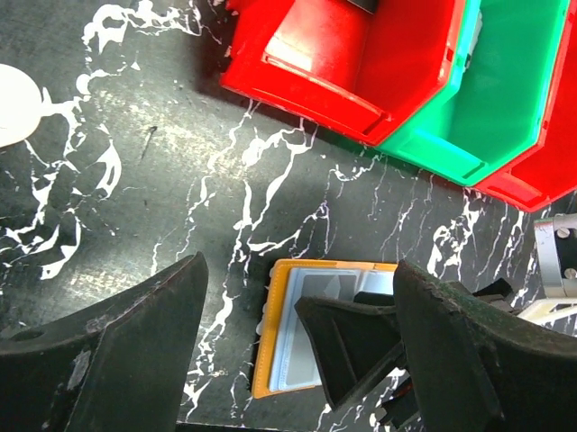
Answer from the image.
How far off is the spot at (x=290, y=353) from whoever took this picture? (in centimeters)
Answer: 28.7 centimeters
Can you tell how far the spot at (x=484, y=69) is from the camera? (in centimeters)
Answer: 33.9 centimeters
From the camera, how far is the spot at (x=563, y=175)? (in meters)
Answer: 0.381 meters
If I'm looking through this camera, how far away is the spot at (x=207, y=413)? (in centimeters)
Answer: 26.9 centimeters
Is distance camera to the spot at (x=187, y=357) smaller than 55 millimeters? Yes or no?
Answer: no
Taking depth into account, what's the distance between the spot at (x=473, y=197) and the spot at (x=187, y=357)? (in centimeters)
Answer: 35.8 centimeters
